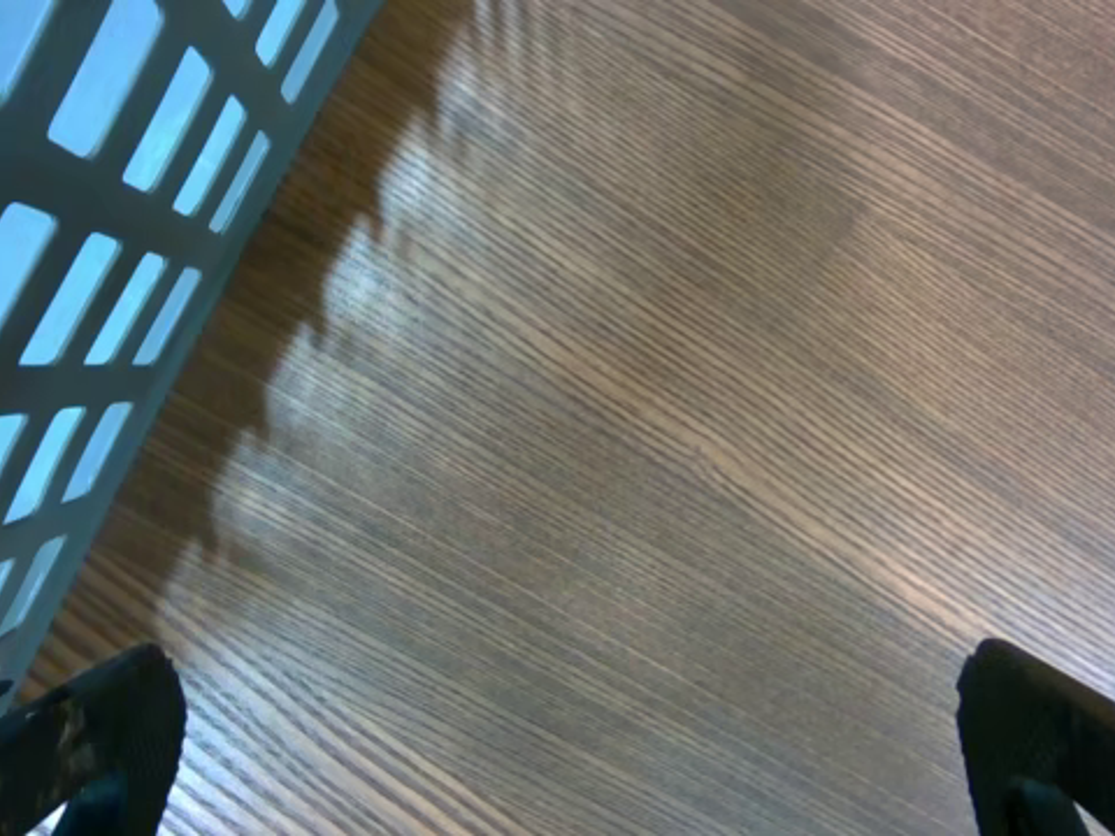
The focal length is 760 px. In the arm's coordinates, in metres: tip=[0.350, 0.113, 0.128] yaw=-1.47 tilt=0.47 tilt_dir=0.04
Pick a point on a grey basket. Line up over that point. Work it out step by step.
Grey basket: at (66, 135)
Going straight down, the gripper lands at: (557, 535)
Gap right in the picture ≈ -0.087 m
Gap up in the picture ≈ 0.083 m
Picture right, in the arm's axes = (cos(yaw), sin(yaw)) = (cos(-1.47), sin(-1.47)) = (0.101, -0.995)
Picture up, in the arm's axes = (-sin(yaw), cos(yaw)) = (0.995, 0.101)
Move = gap right * picture right + gap up * picture up = -0.087 * (0.101, -0.995) + 0.083 * (0.995, 0.101) = (0.074, 0.095) m
Target = tip + move = (0.350, 0.113) + (0.074, 0.095) = (0.424, 0.208) m
Length of the move = sqrt(0.074^2 + 0.095^2) = 0.120 m
Lined up before the move (within 0.02 m)? 0.120 >= 0.02, so no
